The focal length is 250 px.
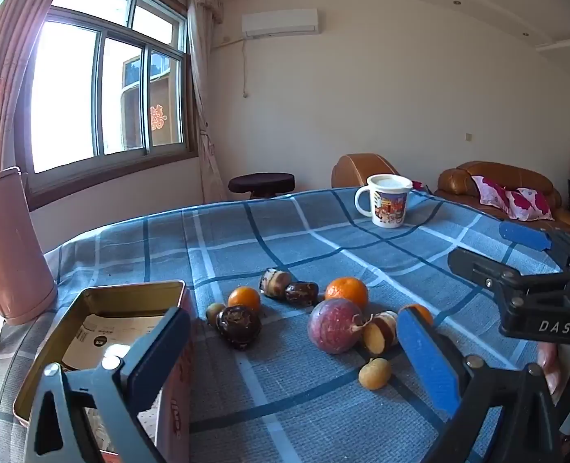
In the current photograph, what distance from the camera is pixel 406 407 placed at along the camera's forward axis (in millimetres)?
142

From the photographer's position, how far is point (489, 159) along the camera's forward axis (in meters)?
2.201

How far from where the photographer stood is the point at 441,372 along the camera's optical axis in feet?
0.204

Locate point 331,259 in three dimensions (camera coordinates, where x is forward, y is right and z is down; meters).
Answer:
(0.384, 0.073, 0.044)

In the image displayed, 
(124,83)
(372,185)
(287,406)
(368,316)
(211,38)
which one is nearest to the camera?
(287,406)

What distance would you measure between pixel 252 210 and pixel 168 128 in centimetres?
204.6

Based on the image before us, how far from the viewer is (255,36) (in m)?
2.080

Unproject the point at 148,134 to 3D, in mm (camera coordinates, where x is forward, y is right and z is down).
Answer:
(1603, -1045, -744)

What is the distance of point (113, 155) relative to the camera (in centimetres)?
126.0

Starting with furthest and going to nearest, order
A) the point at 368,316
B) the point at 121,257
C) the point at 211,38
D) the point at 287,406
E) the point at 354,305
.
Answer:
1. the point at 211,38
2. the point at 121,257
3. the point at 368,316
4. the point at 354,305
5. the point at 287,406

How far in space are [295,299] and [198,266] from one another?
17.7 centimetres

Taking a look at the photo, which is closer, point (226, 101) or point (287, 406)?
point (287, 406)

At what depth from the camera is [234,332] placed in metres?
0.216

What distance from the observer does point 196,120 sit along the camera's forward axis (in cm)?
219.0

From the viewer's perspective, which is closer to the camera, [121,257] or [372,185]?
[121,257]

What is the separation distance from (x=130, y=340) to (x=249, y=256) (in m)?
0.233

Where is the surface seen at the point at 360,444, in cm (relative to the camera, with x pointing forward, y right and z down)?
(12.0, 5.1, 14.8)

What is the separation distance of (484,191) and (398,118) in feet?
3.784

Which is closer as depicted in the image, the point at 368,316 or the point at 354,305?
the point at 354,305

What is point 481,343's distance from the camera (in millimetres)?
178

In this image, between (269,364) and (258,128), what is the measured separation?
2.576 meters

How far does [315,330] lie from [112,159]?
1633 millimetres

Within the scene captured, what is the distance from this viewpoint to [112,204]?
1227 millimetres
